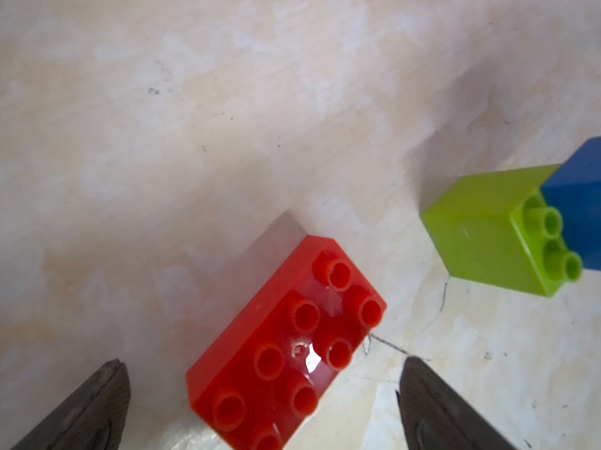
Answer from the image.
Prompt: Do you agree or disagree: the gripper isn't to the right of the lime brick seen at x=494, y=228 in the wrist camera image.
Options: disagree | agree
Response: agree

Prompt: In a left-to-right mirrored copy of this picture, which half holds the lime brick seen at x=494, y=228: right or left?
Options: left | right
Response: left

